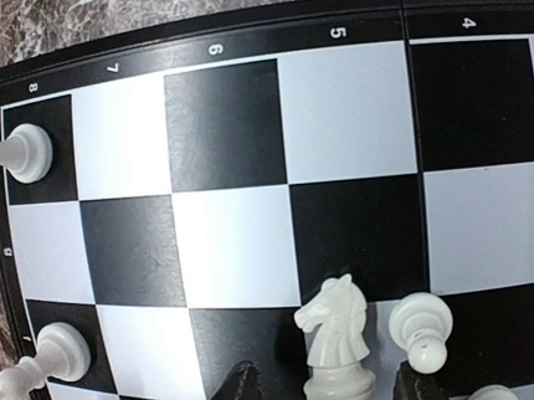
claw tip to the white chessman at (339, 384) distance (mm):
5
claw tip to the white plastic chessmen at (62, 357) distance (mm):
80
